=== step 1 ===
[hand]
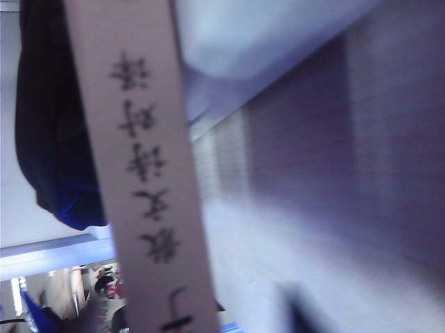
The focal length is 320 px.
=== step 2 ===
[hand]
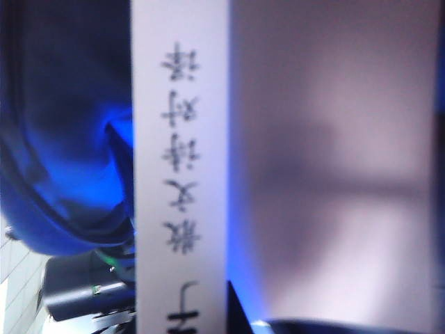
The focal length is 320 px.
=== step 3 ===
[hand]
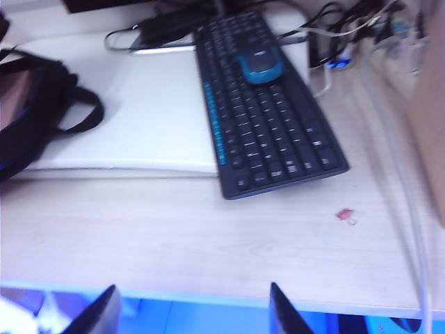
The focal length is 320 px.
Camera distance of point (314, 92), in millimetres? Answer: The depth of point (314, 92) is 559 millimeters.
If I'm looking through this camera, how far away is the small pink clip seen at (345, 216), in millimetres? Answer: Looking through the camera, the small pink clip seen at (345, 216) is about 383 millimeters away.
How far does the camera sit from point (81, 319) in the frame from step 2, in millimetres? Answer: Looking through the camera, point (81, 319) in the frame from step 2 is about 291 millimeters away.
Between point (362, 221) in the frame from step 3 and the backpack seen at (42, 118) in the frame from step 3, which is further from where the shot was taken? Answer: Comparing how far the backpack seen at (42, 118) in the frame from step 3 and point (362, 221) in the frame from step 3 are from the camera, the farther is the backpack seen at (42, 118) in the frame from step 3.
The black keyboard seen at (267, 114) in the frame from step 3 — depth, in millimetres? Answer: From where the picture was taken, the black keyboard seen at (267, 114) in the frame from step 3 is about 416 millimeters away.
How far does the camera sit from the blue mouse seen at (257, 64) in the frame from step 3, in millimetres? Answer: The distance from the camera to the blue mouse seen at (257, 64) in the frame from step 3 is 446 millimeters.
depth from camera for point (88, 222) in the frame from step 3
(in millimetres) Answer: Point (88, 222) in the frame from step 3 appears at a camera distance of 453 millimeters.
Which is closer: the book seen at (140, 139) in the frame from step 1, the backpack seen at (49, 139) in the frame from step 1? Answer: Looking at the book seen at (140, 139) in the frame from step 1 and the backpack seen at (49, 139) in the frame from step 1, the camera sits closer to the book.
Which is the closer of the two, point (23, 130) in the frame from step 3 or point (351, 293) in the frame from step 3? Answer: Looking at point (23, 130) in the frame from step 3 and point (351, 293) in the frame from step 3, the camera sits closer to point (351, 293) in the frame from step 3.
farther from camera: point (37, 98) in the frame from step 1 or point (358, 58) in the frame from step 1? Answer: Between point (37, 98) in the frame from step 1 and point (358, 58) in the frame from step 1, the greater distance from the camera belongs to point (37, 98) in the frame from step 1.
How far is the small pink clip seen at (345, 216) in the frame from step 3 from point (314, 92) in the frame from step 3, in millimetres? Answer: Taking depth into account, the small pink clip seen at (345, 216) in the frame from step 3 and point (314, 92) in the frame from step 3 are 260 millimeters apart.
